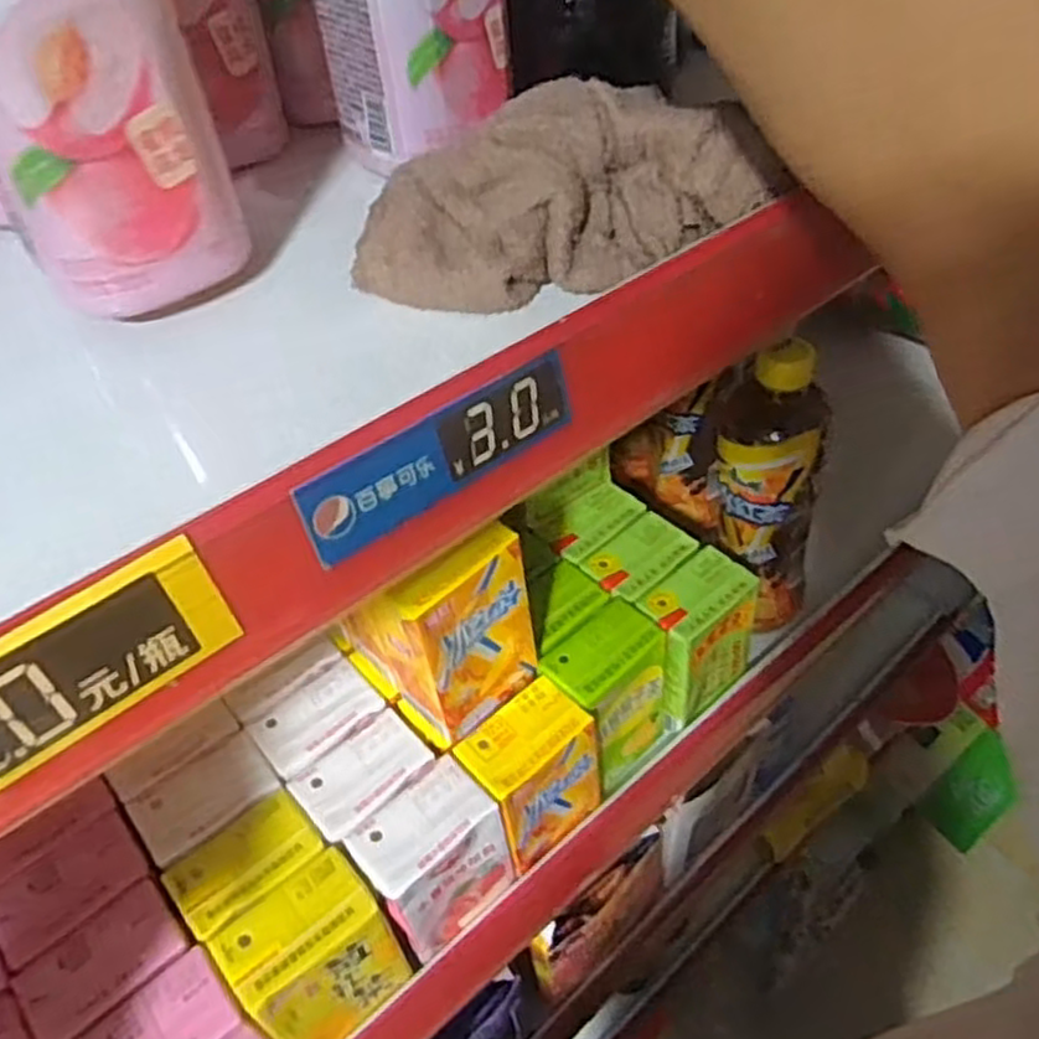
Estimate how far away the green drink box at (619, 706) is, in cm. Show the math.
Edge pixels: (620, 600), (606, 794)
Physical size ≈ 11.3 cm
Size in pixels = √((620 − 606)² + (794 − 600)²) = 195 px
Focal length ≈ 880 px
Depth = focal length × physical size ÷ size in pixels = 880 × 11.3 ÷ 195 = 51.0 cm
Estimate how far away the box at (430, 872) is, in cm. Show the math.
Edge pixels: (382, 899), (496, 803)
Physical size ≈ 7.5 cm
Size in pixels = √((496 − 382)² + (899 − 803)²) = 149 px
Depth = focal length × physical size ÷ size in pixels = 880 × 7.5 ÷ 149 = 44.3 cm
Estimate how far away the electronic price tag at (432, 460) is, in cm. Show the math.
Edge pixels: (306, 533), (566, 388)
Physical size ≈ 7.5 cm
Size in pixels = √((566 − 306)² + (533 − 388)²) = 298 px
Depth = focal length × physical size ÷ size in pixels = 880 × 7.5 ÷ 298 = 22.1 cm
